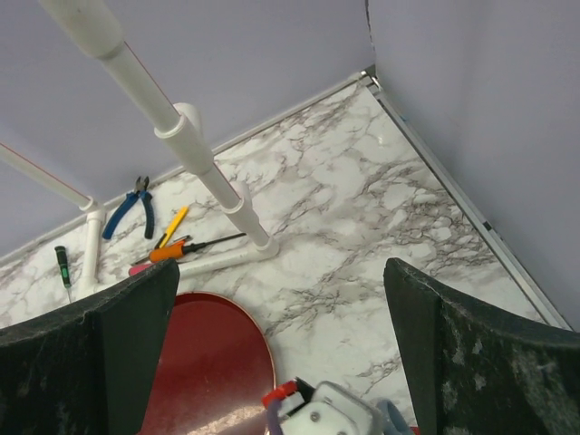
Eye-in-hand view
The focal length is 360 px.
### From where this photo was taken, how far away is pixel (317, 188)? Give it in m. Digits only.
0.643

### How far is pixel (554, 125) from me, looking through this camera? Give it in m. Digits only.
0.348

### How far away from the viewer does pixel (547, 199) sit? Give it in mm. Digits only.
411

